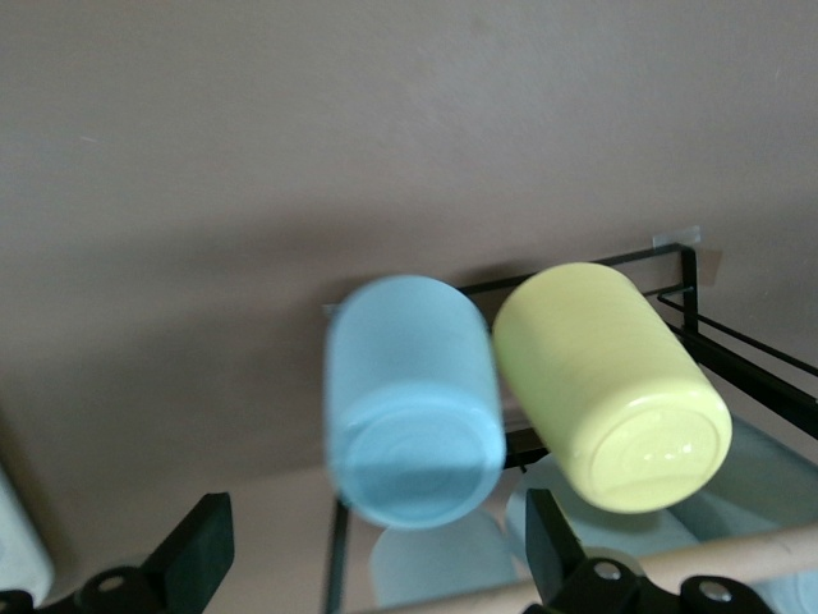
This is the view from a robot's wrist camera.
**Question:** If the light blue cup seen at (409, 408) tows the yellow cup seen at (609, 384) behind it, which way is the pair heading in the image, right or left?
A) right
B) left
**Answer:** B) left

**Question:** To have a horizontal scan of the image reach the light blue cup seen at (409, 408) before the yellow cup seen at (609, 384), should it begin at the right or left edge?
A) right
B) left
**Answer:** B) left

